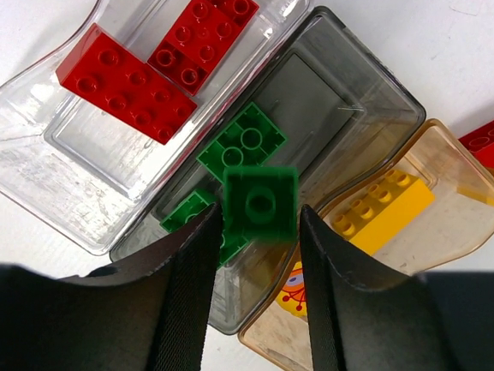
Suppose the green square lego located at (259, 210) and the yellow lego brick located at (375, 218) switched positions. On which side of the green square lego located at (259, 210) would the yellow lego brick located at (375, 218) then be, left or right?
=> left
Scanning the image column by column from left to right, which do you reach first, the green square lego located at (259, 210) or the yellow lego brick located at (375, 218)?
=> the green square lego
